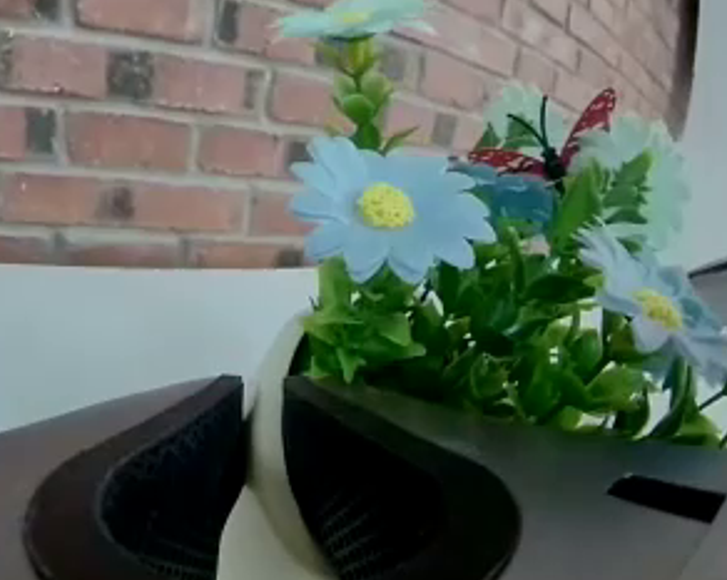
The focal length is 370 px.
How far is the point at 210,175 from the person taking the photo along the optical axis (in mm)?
317

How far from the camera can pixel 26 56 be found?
0.17 m

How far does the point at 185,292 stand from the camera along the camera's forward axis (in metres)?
0.31

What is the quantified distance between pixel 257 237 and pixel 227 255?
3.7cm

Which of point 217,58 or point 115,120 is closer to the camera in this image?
point 115,120

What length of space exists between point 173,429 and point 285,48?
0.34 meters

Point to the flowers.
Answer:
(494,272)

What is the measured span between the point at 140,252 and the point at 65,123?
14.1cm

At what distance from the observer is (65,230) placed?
26.2cm

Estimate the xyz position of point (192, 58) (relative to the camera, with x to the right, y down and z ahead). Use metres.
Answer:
(-0.136, -0.193, 0.252)

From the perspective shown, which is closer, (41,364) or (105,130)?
(41,364)

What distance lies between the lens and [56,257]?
26.9cm

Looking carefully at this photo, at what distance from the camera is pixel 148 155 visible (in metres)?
0.27

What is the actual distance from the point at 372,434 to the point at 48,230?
0.33 metres

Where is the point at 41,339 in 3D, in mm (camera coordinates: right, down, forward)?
(-209, 46, 198)

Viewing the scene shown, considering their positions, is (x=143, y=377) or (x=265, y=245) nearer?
(x=143, y=377)

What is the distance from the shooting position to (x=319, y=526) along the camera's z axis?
0.309ft

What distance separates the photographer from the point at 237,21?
0.843 ft
